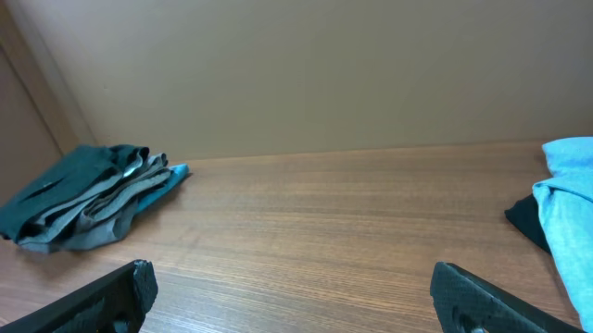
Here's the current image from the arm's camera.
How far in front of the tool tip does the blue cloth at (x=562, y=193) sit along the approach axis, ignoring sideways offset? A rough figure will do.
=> roughly 0.22 metres
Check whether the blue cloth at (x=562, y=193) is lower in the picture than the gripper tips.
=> no
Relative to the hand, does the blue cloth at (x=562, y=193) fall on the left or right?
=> right
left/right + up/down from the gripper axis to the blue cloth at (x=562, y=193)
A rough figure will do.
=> right: 0.30 metres, down: 0.09 metres
